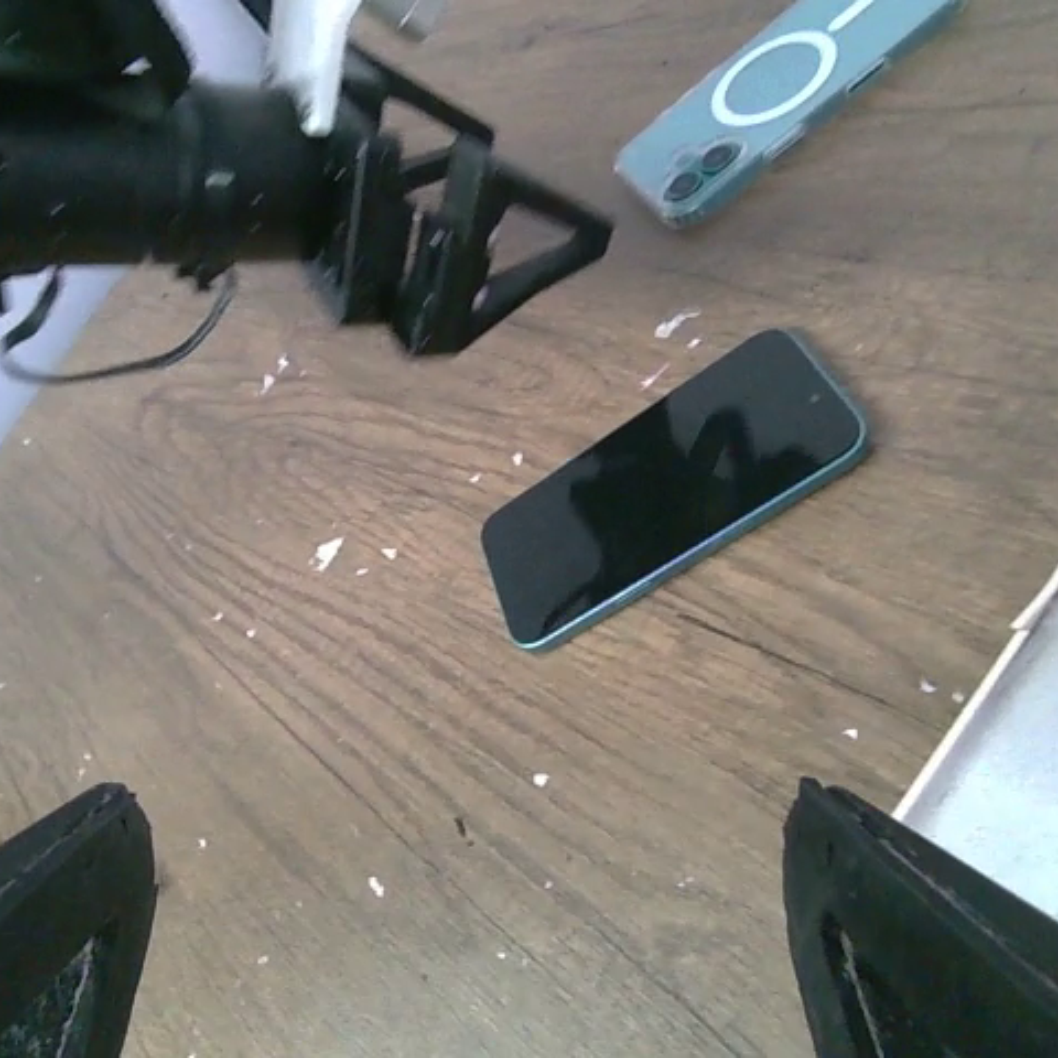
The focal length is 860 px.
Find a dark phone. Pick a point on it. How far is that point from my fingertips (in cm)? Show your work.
Where the fingertips would meet: pixel (470, 839), depth ~ 9.5 cm
Dark phone: pixel (761, 428), depth ~ 31.0 cm
Ahead = object depth - fingertip depth = 31.0 - 9.5 = 21.5 cm
Right of the fingertips ~ 10.8 cm
Down from the fingertips ~ -7.1 cm
Total distance = sqrt(ahead**2 + right**2 + down**2) = sqrt(21.5**2 + 10.8**2 + (-7.1)**2) = 25.1 cm
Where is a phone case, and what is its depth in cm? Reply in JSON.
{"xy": [825, 49], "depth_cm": 38.0}
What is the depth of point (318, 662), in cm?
39.9
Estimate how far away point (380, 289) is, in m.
0.281
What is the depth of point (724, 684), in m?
0.282
